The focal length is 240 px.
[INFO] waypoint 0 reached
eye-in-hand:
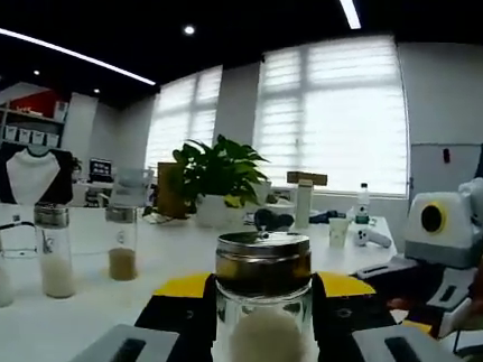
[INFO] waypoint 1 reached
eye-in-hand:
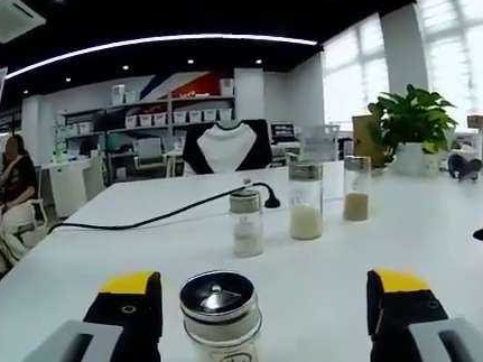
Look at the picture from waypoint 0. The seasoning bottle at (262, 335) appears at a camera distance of 0.087 meters.
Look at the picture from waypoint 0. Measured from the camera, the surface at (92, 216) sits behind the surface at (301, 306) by 0.686 meters.
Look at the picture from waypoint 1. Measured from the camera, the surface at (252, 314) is 0.113 meters away.
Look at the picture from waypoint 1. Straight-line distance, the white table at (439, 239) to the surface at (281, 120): 5.409 meters.
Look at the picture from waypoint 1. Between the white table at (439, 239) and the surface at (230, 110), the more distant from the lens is the surface at (230, 110).
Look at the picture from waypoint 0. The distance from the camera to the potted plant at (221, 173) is 0.872 meters.
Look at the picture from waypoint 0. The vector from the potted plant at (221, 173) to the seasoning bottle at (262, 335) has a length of 0.795 meters.
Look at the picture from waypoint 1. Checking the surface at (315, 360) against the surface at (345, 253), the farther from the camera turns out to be the surface at (345, 253).
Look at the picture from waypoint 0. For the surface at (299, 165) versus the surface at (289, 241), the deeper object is the surface at (299, 165).
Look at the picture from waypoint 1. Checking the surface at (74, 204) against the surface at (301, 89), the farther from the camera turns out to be the surface at (301, 89).
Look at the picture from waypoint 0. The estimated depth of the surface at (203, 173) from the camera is 0.892 meters.
